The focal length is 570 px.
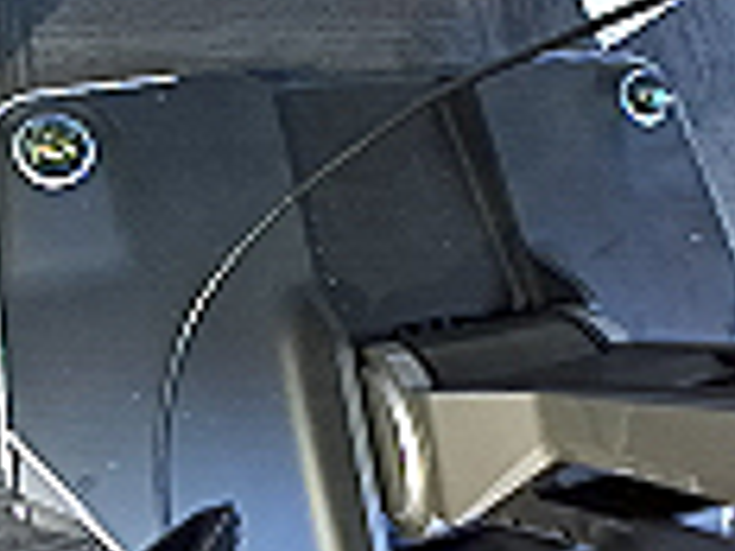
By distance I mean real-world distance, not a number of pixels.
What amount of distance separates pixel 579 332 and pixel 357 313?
0.17m

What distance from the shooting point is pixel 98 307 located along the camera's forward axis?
14.94 inches

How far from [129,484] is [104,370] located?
78 millimetres

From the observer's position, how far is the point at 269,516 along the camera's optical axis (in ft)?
1.24

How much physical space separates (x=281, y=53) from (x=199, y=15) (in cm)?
11.8

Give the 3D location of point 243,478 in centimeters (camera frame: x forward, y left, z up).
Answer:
(38.1, 8.5, -13.9)

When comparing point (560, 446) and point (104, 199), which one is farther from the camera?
point (104, 199)

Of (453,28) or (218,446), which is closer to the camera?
(218,446)

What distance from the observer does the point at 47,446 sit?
347 mm

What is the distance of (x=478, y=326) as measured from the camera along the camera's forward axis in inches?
16.46

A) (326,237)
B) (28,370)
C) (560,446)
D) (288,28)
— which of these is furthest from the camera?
(288,28)

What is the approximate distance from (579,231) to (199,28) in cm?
54.0

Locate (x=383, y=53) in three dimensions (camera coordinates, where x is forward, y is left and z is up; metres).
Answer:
(0.837, -0.021, 0.320)

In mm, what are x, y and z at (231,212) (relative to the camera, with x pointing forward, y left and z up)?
(432, 105, 49)

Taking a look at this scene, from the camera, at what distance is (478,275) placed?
0.52 metres

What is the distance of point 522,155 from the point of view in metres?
0.54

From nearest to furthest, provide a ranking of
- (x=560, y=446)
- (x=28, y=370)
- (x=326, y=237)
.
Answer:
(x=560, y=446)
(x=28, y=370)
(x=326, y=237)

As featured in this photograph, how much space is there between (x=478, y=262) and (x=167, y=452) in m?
0.31

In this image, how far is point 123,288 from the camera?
389mm

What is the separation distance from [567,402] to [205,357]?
0.25m

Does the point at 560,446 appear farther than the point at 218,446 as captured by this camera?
No

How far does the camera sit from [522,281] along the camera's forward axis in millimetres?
517

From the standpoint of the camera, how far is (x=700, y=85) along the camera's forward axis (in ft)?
3.36
